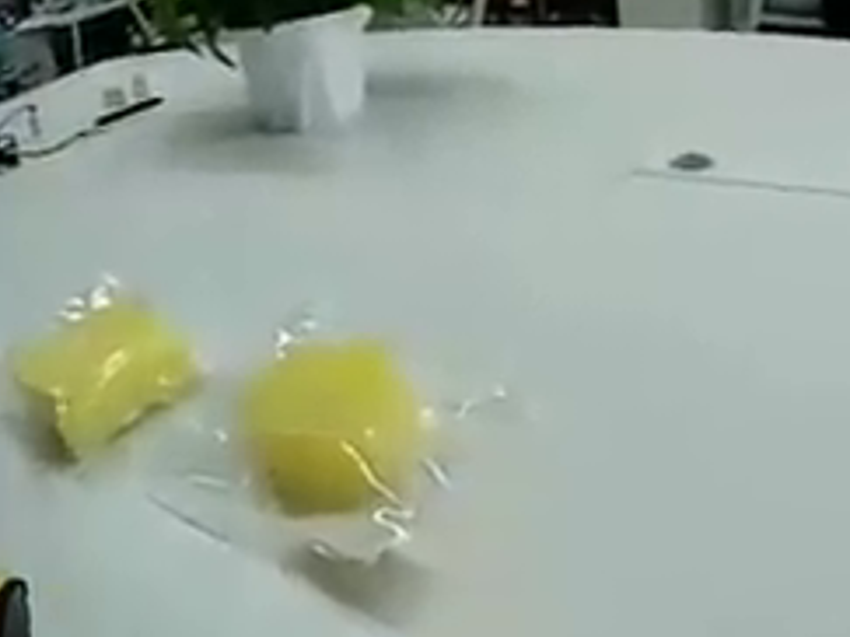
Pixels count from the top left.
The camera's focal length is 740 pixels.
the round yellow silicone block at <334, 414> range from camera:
30 cm
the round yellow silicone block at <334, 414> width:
8 cm
